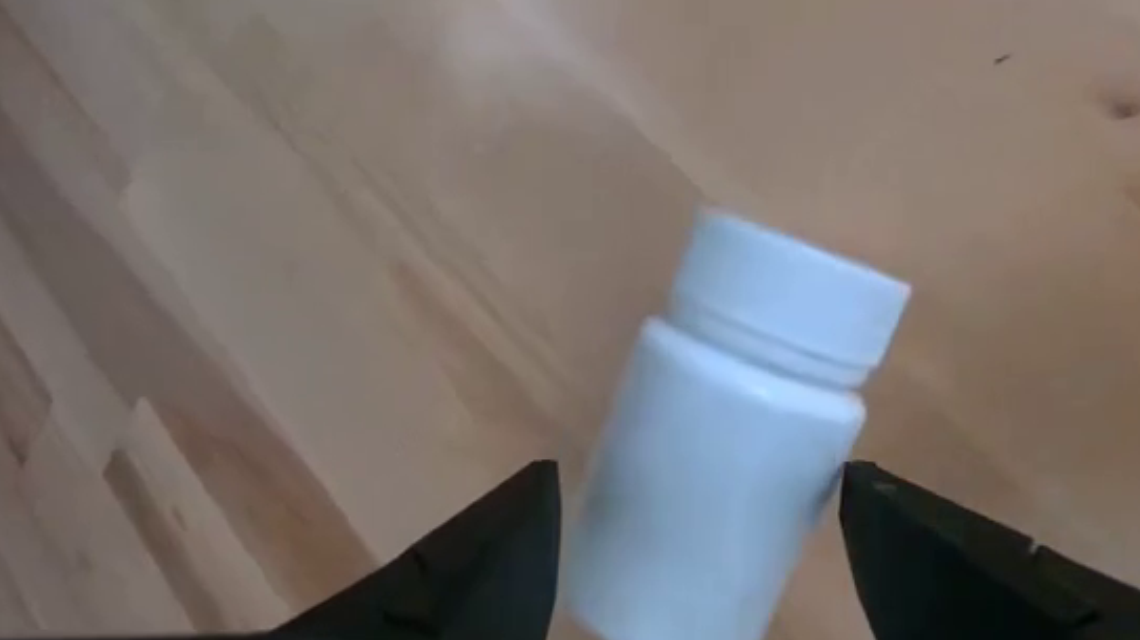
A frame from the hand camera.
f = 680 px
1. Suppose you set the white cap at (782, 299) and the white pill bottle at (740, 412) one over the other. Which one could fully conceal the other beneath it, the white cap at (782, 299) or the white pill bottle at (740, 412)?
the white pill bottle
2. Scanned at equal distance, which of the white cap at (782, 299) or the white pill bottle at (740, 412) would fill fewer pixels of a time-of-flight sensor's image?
the white cap
